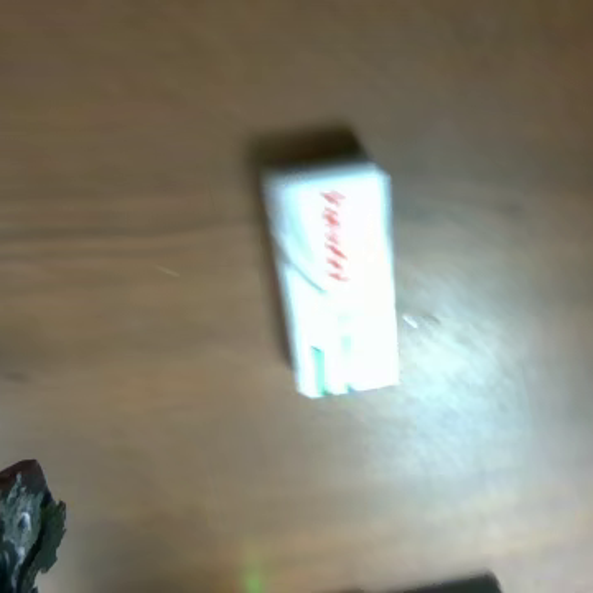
how far ahead of the gripper tips is the white Panadol box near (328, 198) along its axis
Options: 0.269 metres | 0.431 metres | 0.168 metres | 0.105 metres
Answer: 0.168 metres
Horizontal and vertical move so the jaws point at the white Panadol box? (Unit: metres)
Answer: Right 0.009 metres, up 0.010 metres
